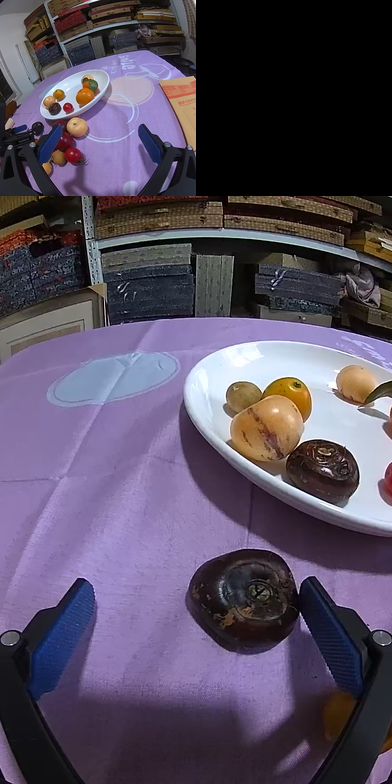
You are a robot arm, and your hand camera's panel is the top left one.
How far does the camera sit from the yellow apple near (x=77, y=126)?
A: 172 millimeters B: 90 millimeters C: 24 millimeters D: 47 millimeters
A
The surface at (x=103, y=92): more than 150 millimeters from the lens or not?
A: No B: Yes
B
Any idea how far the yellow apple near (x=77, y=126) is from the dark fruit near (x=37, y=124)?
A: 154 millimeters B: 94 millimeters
A
